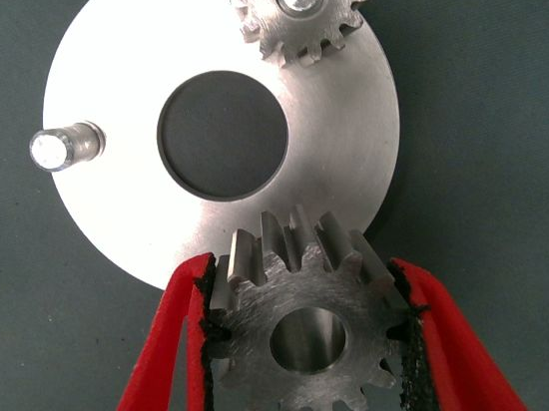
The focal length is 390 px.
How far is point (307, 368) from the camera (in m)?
0.080
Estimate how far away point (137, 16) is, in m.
0.137
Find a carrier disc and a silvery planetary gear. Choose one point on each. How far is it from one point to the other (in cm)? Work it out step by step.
Carrier disc: pixel (136, 62), depth ≈ 14.1 cm
Silvery planetary gear: pixel (308, 326), depth ≈ 8.4 cm
Gap across the image ≈ 9.3 cm
Depth gap = 14.1 − 8.4 = 5.7 cm
Distance = √(gap across the image² + depth gap²) = √(9.3² + 5.7²) = 10.9 cm
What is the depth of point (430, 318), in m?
0.074
